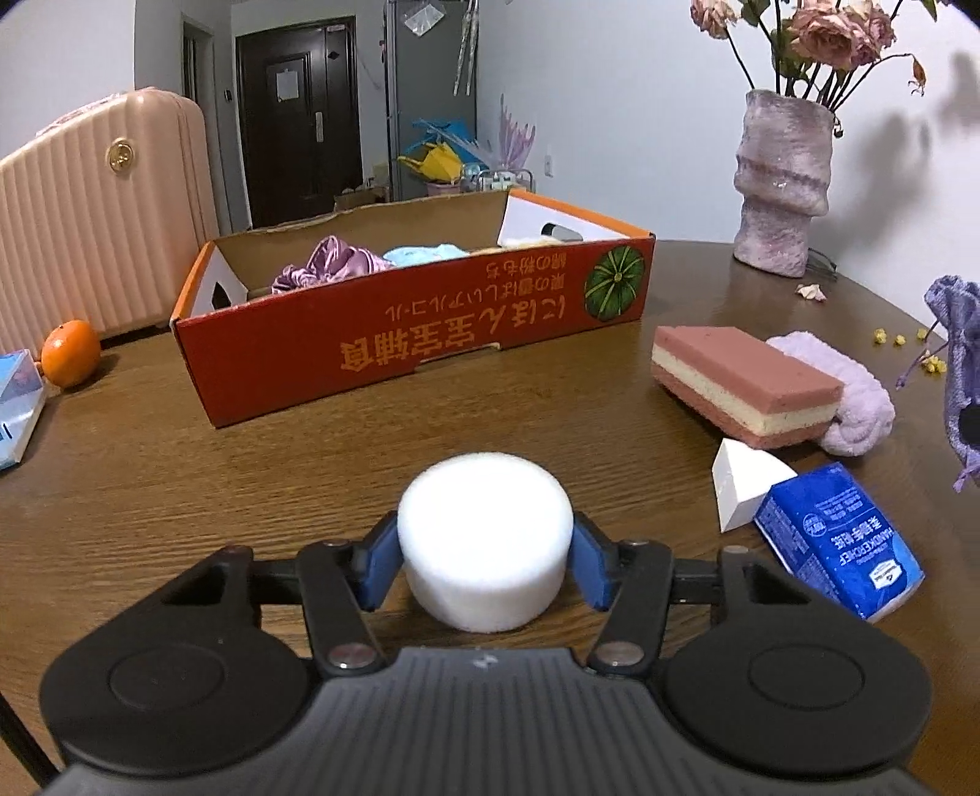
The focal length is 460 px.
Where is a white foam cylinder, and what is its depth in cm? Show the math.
Location: (484, 523)
Edge pixels: (400, 542), (569, 542)
Apparent size = 569 − 400 = 169 px
True size ≈ 4.9 cm
Distance = focal length × true size ÷ apparent size = 460 × 4.9 ÷ 169 = 13.3 cm
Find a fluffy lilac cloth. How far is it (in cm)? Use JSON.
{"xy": [865, 416], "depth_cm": 18.5}
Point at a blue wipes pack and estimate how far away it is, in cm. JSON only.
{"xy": [825, 529], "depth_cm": 14.1}
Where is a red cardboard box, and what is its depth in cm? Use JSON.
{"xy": [246, 341], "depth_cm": 21.7}
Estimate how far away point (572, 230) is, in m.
0.394
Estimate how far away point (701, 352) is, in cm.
22.1
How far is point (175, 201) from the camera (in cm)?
30.5
